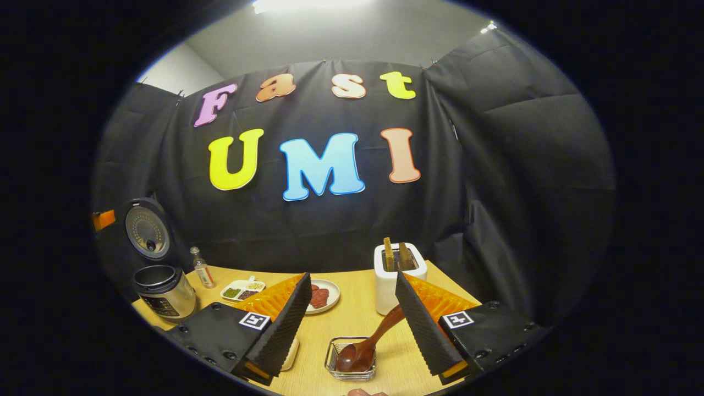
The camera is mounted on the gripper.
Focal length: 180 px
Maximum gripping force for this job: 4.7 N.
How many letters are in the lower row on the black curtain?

There are three letters in the lower row.

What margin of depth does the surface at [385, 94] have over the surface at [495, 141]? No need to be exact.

25 centimetres

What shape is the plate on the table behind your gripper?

Round

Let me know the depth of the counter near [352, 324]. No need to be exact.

34 centimetres

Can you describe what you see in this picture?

Your two gripper fingers reach over a light wooden table holding a white toaster, a brown spoon in a clear dish, a plate of reddish food and an open rice cooker, with colourful letters on a black curtain behind.

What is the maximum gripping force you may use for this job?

4.7 N

